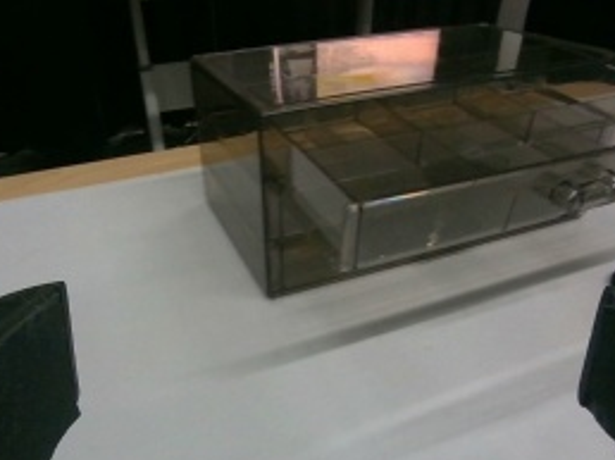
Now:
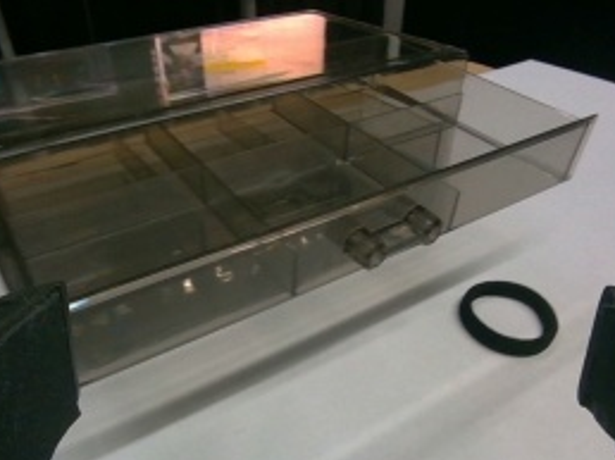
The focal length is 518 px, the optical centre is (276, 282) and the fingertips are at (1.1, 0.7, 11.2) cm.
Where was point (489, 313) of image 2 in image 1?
out of view
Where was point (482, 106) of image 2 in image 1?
out of view
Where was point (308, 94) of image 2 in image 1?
[495, 87]
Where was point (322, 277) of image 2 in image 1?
[528, 221]
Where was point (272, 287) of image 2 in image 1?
[493, 219]
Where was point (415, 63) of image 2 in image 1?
[586, 67]
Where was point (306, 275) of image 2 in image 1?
[516, 216]
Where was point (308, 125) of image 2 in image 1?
[491, 113]
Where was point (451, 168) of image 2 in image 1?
out of view
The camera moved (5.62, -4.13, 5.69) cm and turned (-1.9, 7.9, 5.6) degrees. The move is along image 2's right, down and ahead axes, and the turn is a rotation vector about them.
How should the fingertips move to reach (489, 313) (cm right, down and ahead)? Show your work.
Match in image 1: out of view, so can't triangulate
Depth by eye: about 25.8 cm
Right of the camera = (x - centre x) * depth / focal length = (489 - 276) * 25.8 / 518 = 10.6 cm
Down from the camera = (y - centre y) * depth / focal length = (313 - 282) * 25.8 / 518 = 1.5 cm
From the fingertips = (right, down, depth) - fingertips = (10.6, 1.5, 25.8) - (1.1, 0.7, 11.2) = (9.5, 0.8, 14.6) cm
Between the fingers? no
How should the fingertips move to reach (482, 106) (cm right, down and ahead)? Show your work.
Match in image 1: out of view, so can't triangulate
Depth by eye: about 24.9 cm
Right of the camera: about 10.0 cm
Down from the camera: about -8.6 cm
From the fingertips = (right, down, depth) - fingertips = (10.0, -8.6, 24.9) - (1.1, 0.7, 11.2) = (8.9, -9.3, 13.7) cm
Between the fingers? no
